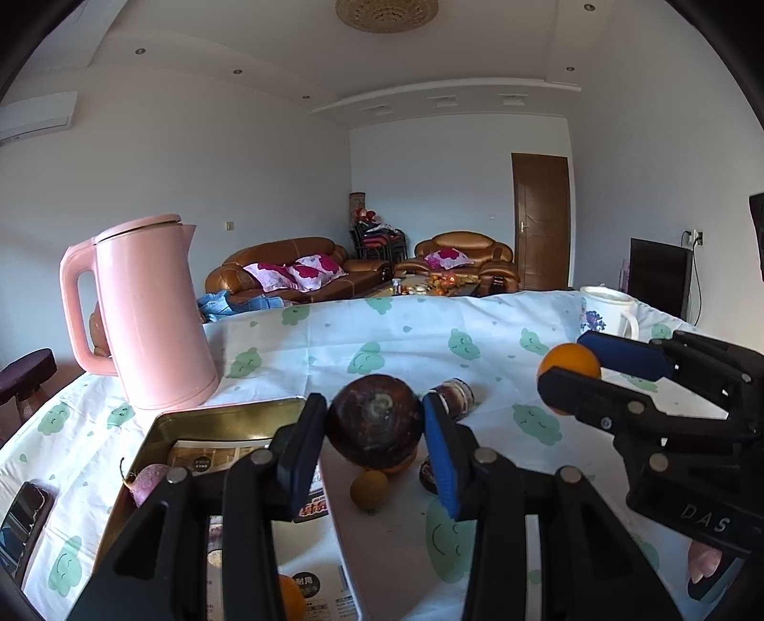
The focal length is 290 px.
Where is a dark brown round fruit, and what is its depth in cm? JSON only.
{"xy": [375, 423], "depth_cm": 10.7}
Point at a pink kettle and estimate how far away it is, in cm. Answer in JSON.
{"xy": [163, 363], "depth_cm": 26.7}
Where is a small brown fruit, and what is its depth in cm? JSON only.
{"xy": [370, 490], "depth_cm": 17.4}
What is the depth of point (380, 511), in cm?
17.5
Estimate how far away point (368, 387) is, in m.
0.115
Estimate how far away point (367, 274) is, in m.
3.339
